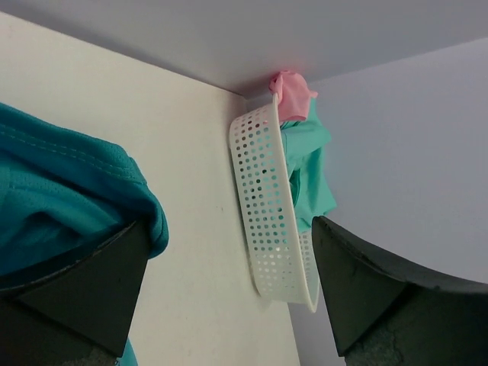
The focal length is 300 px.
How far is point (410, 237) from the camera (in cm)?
64.8
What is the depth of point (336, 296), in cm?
11.1
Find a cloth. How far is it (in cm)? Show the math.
Pixel: (288, 84)
Endpoints: (286, 71), (302, 120)
Apparent size = sqrt((302 - 286)**2 + (120 - 71)**2) = 52 px
True size ~ 8.0 cm
Distance = focal length * true size / apparent size = 300 * 8.0 / 52 = 46.2 cm
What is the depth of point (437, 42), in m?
0.513
